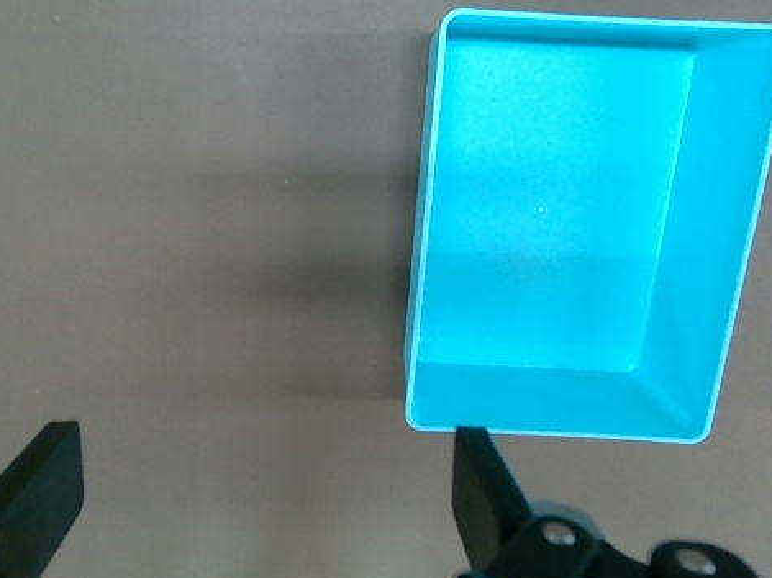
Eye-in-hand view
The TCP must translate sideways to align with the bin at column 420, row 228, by 9.4 cm to the right.
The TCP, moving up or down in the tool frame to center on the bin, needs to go 1.0 cm up.
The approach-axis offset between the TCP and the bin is 32.6 cm.
